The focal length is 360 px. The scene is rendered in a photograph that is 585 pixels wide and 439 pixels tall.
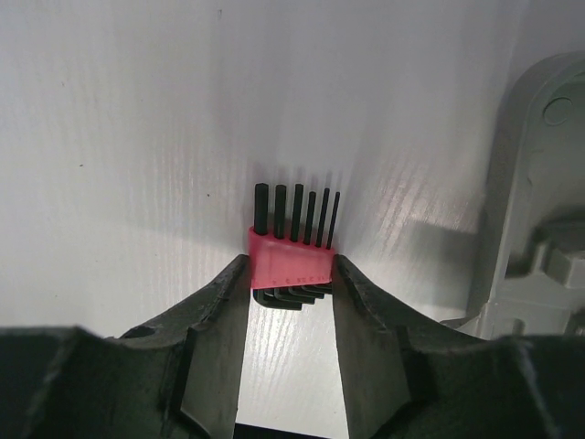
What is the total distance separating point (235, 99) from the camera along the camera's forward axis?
120mm

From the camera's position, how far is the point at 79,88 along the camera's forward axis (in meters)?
0.121

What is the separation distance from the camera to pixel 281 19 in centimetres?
10.7

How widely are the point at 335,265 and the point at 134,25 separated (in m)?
0.103

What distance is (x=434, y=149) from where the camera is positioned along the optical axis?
124mm

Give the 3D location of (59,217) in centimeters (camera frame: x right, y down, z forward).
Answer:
(-10.0, -0.1, 15.0)

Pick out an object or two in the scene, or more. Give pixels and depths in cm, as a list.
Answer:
- case (539, 183): 12.3 cm

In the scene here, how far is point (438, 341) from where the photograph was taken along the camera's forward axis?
6.5cm

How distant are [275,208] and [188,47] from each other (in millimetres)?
62

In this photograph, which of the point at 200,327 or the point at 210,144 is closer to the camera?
the point at 200,327

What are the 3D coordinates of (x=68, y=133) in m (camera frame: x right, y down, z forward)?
(-0.084, -0.031, 0.130)

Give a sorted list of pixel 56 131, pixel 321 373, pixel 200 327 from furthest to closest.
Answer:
pixel 321 373
pixel 56 131
pixel 200 327

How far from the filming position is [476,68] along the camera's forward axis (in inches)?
4.31

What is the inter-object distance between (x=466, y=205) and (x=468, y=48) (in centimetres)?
5.5

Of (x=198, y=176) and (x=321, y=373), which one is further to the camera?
(x=321, y=373)

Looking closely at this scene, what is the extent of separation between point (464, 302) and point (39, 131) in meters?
0.186

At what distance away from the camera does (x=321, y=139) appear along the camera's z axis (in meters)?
0.125

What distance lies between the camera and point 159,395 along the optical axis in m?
0.053
